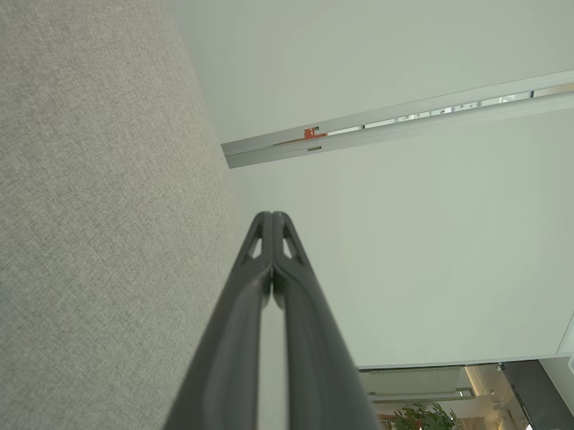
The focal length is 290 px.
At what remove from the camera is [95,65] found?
0.18 meters

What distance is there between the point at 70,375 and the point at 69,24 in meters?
0.21

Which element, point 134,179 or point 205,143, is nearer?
point 134,179

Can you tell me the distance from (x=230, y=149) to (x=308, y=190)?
23.5cm

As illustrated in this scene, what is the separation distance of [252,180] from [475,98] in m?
0.55

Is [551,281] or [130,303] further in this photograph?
[551,281]

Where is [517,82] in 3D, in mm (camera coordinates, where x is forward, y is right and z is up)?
(622, 483, 278)

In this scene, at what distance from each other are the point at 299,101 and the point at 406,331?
2.858 ft

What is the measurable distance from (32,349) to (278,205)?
698 millimetres

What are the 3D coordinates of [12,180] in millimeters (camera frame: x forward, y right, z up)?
(126, -133, 17)

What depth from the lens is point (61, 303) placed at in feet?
0.47

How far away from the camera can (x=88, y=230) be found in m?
0.17

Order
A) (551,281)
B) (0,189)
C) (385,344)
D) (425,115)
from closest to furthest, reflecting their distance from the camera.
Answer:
(0,189), (425,115), (551,281), (385,344)

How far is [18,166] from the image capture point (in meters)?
0.13

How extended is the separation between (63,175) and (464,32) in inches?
28.54

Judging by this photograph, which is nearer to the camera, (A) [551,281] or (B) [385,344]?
(A) [551,281]

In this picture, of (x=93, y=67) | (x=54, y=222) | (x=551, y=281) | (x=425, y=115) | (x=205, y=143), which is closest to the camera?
(x=54, y=222)

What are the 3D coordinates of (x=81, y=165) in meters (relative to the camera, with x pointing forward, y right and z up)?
(0.164, -0.125, 0.030)

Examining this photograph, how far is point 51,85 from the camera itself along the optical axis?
150 millimetres

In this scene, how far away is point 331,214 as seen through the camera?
0.82 meters

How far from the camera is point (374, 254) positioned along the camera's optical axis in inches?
34.97

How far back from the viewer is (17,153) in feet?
0.42

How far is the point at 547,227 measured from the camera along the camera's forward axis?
31.79 inches
